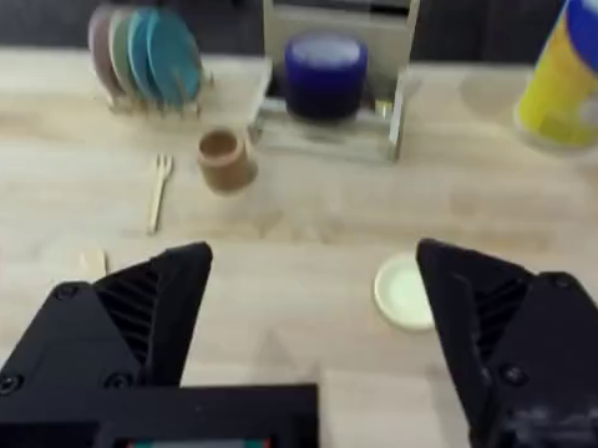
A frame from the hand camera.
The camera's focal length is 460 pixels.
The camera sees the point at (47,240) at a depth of 52.3cm.
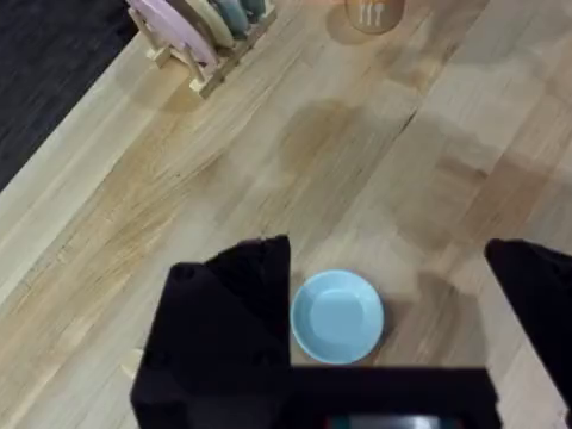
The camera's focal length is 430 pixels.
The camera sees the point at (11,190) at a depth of 45.7cm.
